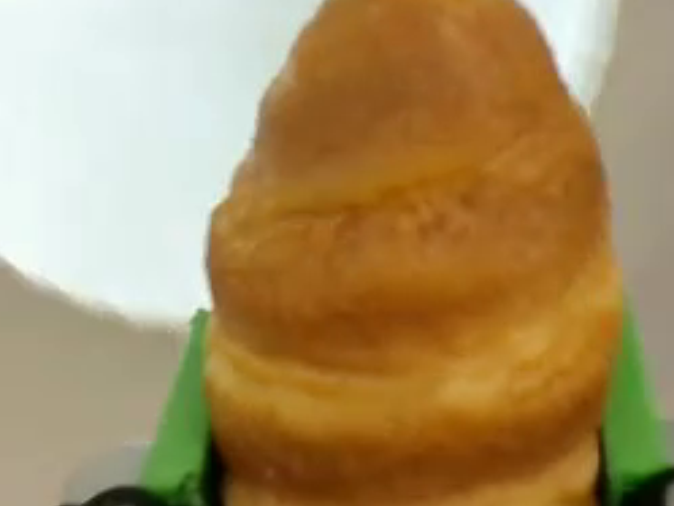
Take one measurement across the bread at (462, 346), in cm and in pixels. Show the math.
Actual size ≈ 4.7 cm
Edges: (209, 346), (615, 346)
Apparent size = 615 − 209 = 406 px
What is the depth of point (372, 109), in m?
0.100
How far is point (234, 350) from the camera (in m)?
0.111
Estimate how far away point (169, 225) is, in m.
0.298
